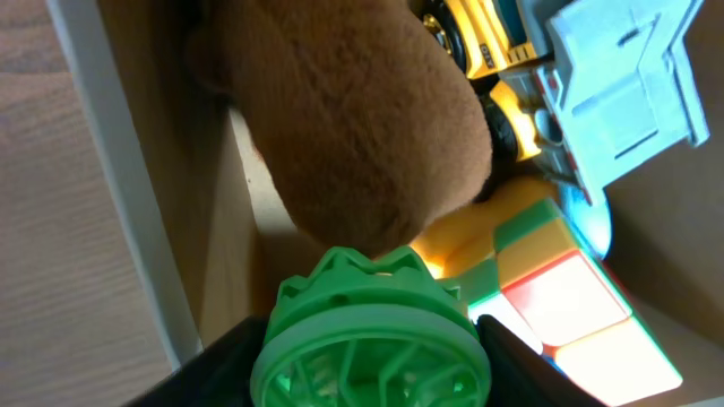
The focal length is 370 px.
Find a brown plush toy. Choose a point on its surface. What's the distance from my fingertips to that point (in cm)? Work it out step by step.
Where the fingertips would meet: pixel (362, 334), depth: about 9.5 cm
Brown plush toy: pixel (347, 88), depth: about 8.9 cm
Forward = object depth - fingertip depth = 8.9 - 9.5 = -0.6 cm
Right of the fingertips: about -0.3 cm
Down from the fingertips: about -6.2 cm
Distance = sqrt(forward^2 + right^2 + down^2) = sqrt((-0.6)^2 + (-0.3)^2 + (-6.2)^2) = 6.2 cm
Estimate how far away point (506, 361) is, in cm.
7.3
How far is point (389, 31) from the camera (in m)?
0.091
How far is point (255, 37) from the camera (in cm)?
9.2
